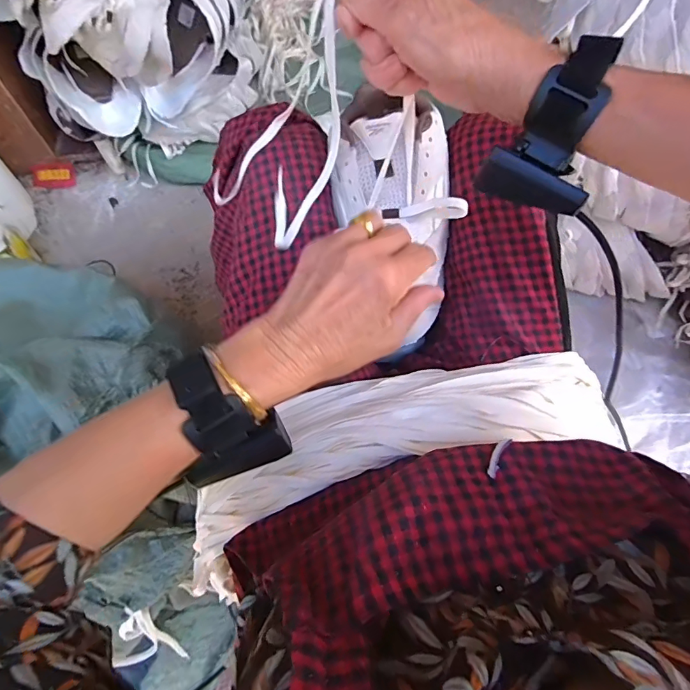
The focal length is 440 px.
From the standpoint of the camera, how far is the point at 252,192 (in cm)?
40.9

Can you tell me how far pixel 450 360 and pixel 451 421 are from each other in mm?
102

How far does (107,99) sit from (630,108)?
2.790 feet

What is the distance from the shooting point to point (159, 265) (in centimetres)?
87.5

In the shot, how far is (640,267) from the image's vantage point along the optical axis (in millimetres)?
775

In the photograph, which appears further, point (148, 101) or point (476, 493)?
point (148, 101)

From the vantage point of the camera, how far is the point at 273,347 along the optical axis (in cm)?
26.8

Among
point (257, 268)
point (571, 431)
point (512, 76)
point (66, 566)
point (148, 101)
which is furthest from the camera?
point (148, 101)

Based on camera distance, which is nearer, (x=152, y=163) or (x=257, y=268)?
(x=257, y=268)

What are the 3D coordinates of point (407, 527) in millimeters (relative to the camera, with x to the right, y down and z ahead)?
(33, 94, 230)

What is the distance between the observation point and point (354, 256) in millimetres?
264

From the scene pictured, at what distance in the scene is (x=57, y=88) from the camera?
29.38 inches

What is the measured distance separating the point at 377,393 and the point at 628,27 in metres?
0.634

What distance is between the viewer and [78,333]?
559 millimetres

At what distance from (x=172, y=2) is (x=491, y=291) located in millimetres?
663

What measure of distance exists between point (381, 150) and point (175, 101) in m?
0.550

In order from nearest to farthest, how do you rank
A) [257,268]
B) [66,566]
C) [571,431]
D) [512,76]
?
1. [66,566]
2. [512,76]
3. [571,431]
4. [257,268]

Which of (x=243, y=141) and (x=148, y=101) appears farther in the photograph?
(x=148, y=101)

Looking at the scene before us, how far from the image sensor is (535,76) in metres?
0.250

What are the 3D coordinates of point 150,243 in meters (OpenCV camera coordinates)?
(-0.388, -0.203, 0.886)

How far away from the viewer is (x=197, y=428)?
0.816 feet

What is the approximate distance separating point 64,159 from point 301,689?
111.5 cm

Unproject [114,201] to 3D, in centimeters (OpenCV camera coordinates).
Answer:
(-48.1, -29.9, 92.6)
